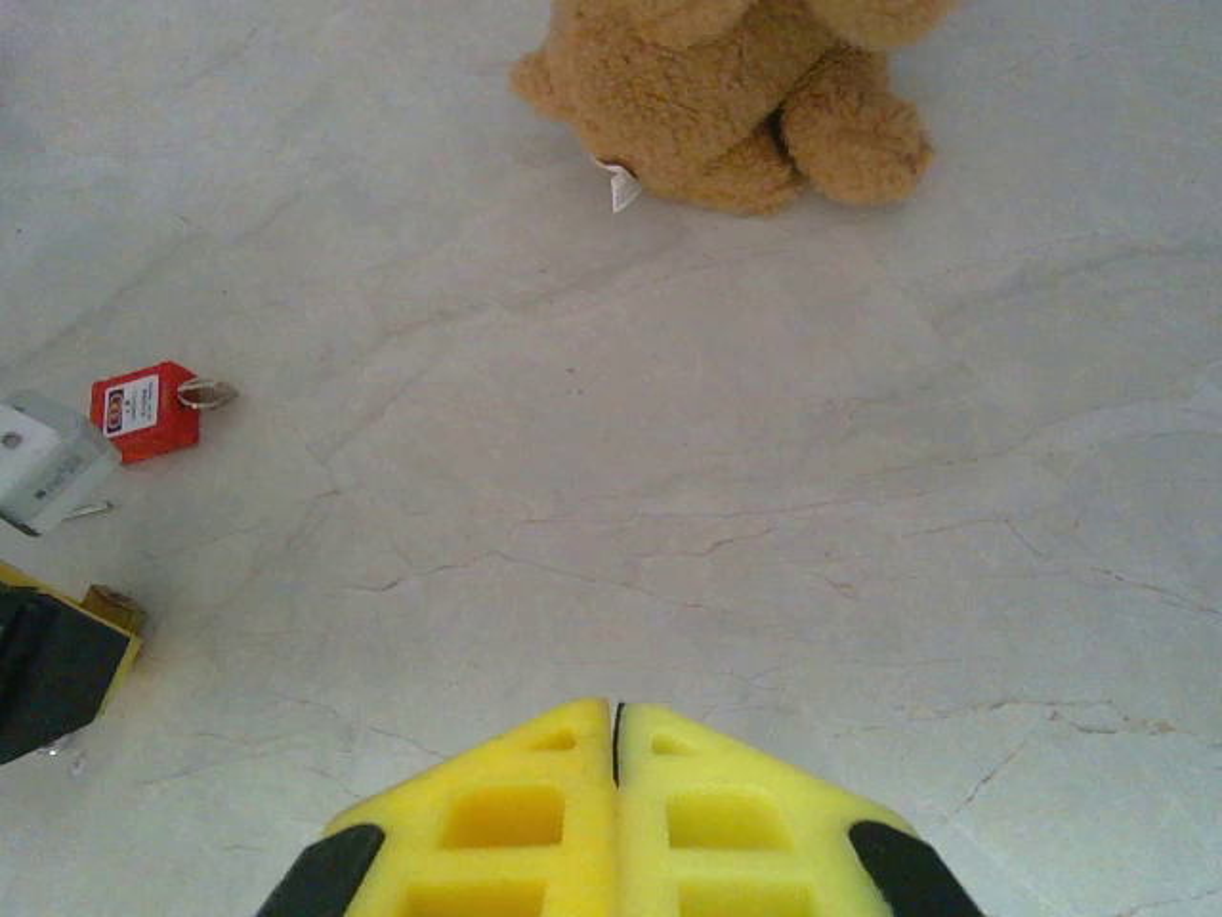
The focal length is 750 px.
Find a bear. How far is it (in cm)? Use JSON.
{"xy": [726, 96], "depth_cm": 29.5}
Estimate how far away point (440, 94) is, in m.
0.411
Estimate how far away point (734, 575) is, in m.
0.296
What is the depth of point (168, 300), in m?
0.401
